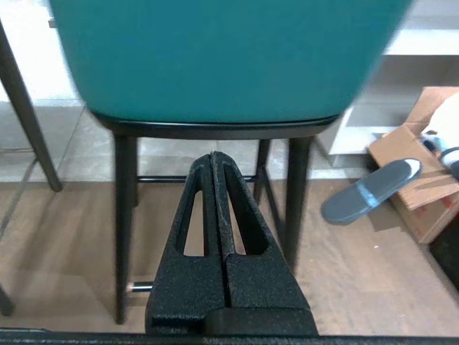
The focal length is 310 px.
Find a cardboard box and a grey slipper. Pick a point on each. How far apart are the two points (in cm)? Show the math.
Cardboard box: pixel (396, 146), depth ≈ 99.2 cm
Grey slipper: pixel (371, 191), depth ≈ 93.5 cm
Gap in the image plane ≈ 18.2 cm
Depth gap = 99.2 - 93.5 = 5.7 cm
Straight-line distance = sqrt(gap in the image plane^2 + depth gap^2) = sqrt(18.2^2 + 5.7^2) = 19.1 cm
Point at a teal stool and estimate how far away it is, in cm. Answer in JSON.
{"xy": [214, 57], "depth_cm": 30.3}
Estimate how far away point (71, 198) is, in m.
1.050
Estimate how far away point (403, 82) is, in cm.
131.9
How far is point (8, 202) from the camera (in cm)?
102.4
